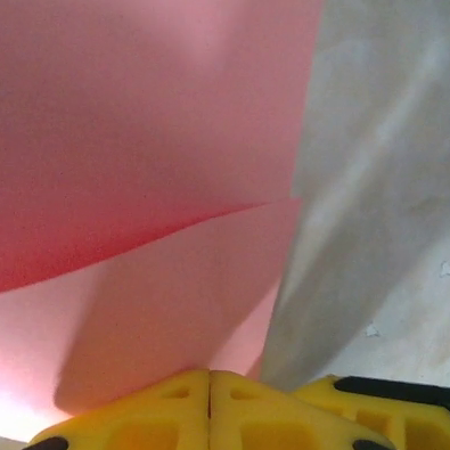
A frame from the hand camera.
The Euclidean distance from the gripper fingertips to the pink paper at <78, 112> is 6.2 centimeters.
